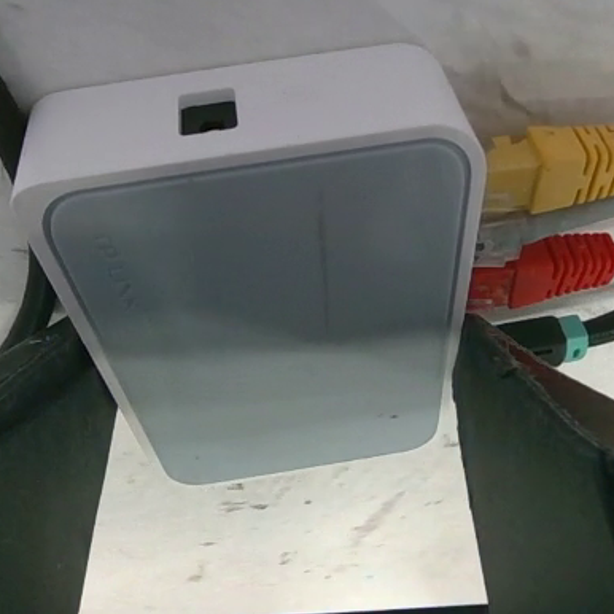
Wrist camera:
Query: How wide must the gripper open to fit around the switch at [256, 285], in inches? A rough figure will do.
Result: 3 inches
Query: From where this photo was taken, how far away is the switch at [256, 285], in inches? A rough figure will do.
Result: 4 inches
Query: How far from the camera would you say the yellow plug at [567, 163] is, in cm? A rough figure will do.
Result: 11 centimetres
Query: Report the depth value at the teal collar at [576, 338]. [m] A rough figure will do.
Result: 0.16 metres
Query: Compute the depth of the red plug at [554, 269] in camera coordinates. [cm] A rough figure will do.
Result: 13 centimetres
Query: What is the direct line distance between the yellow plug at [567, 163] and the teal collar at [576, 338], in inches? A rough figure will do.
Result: 2 inches
